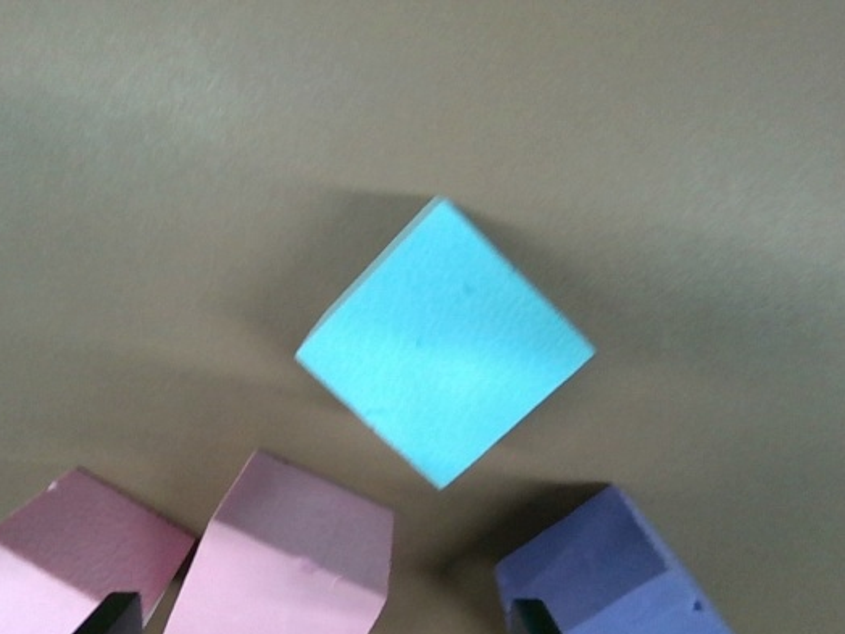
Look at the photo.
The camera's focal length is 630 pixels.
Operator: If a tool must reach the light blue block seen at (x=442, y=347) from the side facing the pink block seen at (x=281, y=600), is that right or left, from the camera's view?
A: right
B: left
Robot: B
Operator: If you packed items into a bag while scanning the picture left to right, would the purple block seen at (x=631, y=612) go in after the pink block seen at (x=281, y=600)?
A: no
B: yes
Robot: B
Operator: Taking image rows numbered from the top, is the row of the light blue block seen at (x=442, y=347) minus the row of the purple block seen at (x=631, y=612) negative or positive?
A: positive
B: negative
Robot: B
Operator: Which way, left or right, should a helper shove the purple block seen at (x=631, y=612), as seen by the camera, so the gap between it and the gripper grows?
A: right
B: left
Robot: A
